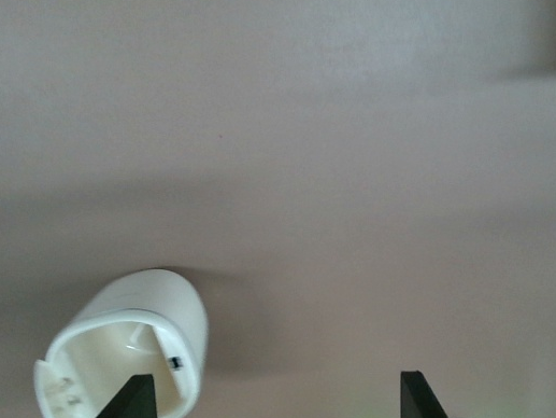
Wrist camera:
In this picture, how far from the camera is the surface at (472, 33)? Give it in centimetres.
about 45.2cm

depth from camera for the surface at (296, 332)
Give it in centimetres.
about 53.3cm

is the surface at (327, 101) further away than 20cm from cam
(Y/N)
Y

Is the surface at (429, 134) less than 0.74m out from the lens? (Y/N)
Y

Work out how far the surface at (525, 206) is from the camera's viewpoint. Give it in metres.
about 0.507m

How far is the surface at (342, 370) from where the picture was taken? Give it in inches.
about 21.7in

